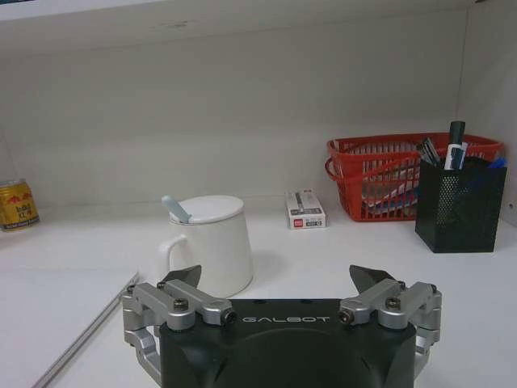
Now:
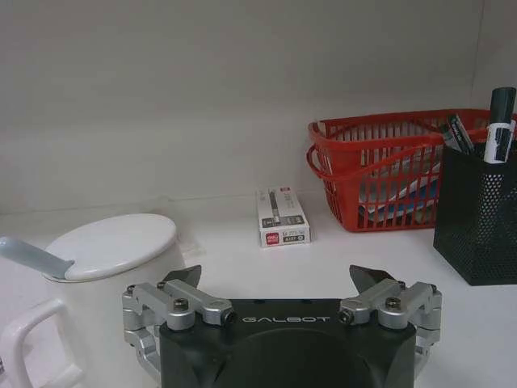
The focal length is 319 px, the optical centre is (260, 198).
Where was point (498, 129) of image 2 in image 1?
[453, 148]
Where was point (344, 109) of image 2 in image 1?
[355, 130]
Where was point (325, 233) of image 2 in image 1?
[337, 222]
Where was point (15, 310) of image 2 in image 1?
[124, 261]
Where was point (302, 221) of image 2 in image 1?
[320, 212]
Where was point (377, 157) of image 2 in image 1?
[375, 166]
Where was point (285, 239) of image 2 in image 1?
[307, 224]
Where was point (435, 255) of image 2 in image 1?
[416, 237]
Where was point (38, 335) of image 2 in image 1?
[146, 273]
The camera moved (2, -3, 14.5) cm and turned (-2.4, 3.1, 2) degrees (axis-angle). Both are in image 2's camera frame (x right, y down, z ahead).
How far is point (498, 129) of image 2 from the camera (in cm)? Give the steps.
Match in image 1: (453, 148)
Lens distortion: small
Corrected for the turn = (453, 148) rotated by (2.4, -3.1, -2) degrees = (430, 130)
Parallax in x = 430 - 498 = -68 px
Pixels from centre = 430 - 260 = 170 px
Depth = (focal length * move right - pixels from centre * move ahead) / parallax = (319 * 2 - 170 * 14.5) / (-68) = (638 - 2465) / (-68) = -1827 / (-68) = 26.9 cm
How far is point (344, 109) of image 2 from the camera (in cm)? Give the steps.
Match in image 1: (355, 130)
Lens distortion: small
Corrected for the turn = (355, 130) rotated by (2.4, -3.1, -2) degrees = (335, 114)
Parallax in x = 335 - 344 = -9 px, too small to triangulate
Estimated depth ~ 48.7 cm
